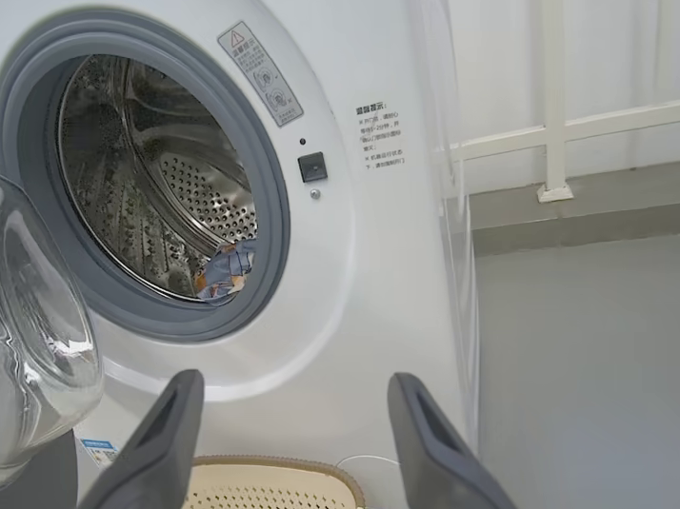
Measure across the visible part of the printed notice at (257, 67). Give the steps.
True size ≈ 7.9 cm
Edges: (230, 29), (294, 119)
Size in the image = √((294 - 230)² + (119 - 29)²) = 110 px
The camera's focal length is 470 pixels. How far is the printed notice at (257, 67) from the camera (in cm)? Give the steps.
Distance from the camera = focal length × true size / size in the image = 470 × 7.9 / 110 = 33.8 cm
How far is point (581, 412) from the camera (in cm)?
63.4
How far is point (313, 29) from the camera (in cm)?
30.9
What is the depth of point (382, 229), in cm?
37.0
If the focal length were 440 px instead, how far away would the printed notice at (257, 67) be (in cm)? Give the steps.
Distance from the camera = focal length × true size / size in the image = 440 × 7.9 / 110 = 31.6 cm
